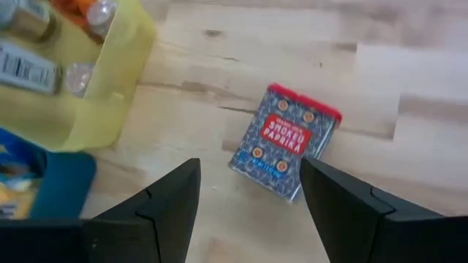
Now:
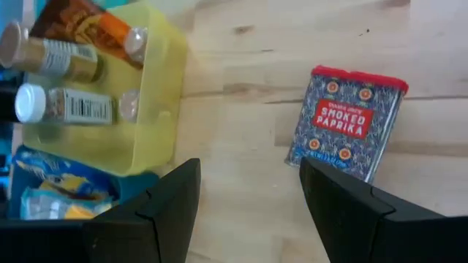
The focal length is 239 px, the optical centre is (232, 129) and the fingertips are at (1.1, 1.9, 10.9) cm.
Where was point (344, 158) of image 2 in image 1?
[280, 169]
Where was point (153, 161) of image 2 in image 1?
[93, 142]
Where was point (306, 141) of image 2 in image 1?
[251, 149]
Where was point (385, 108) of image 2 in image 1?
[321, 132]
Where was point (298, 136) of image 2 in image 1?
[245, 143]
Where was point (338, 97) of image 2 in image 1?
[286, 115]
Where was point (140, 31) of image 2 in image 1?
[108, 5]
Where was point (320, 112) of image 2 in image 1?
[268, 125]
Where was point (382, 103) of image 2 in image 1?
[320, 127]
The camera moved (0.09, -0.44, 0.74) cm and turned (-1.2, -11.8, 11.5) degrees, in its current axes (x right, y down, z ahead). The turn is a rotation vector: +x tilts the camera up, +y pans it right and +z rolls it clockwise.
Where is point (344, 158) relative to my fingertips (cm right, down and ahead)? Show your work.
Match in image 1: (280, 169)
Lens distortion: small
With the camera's turn undone = (280, 169) rotated by (1.2, 11.8, -11.5) degrees = (341, 150)
Disparity in y = 150 − 158 = -8 px, too small to triangulate
Depth by eye ≈ 17.0 cm
Right of the camera = (x − centre x) × depth / focal length = (344 − 232) × 17.0 / 239 = 8.0 cm
Down from the camera = (y − centre y) × depth / focal length = (158 − 129) × 17.0 / 239 = 2.1 cm
Offset = (right, down, depth) − fingertips = (8.0, 2.1, 17.0) − (1.1, 1.9, 10.9) = (6.9, 0.2, 6.1) cm
If I closed now, would that point be between the fingertips? no
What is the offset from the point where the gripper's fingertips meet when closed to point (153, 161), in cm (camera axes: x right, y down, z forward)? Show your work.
Match in image 1: (93, 142)
Lens distortion: small
With the camera's turn undone = (93, 142) rotated by (1.2, 11.8, -11.5) degrees = (157, 156)
Disparity in y = 156 − 161 = -5 px, too small to triangulate
Depth by eye ≈ 26.8 cm
Right of the camera = (x − centre x) × depth / focal length = (153 − 232) × 26.8 / 239 = -8.9 cm
Down from the camera = (y − centre y) × depth / focal length = (161 − 129) × 26.8 / 239 = 3.6 cm
Offset = (right, down, depth) − fingertips = (-8.9, 3.6, 26.8) − (1.1, 1.9, 10.9) = (-10.0, 1.7, 15.9) cm
If I closed now, would that point be between the fingertips? no
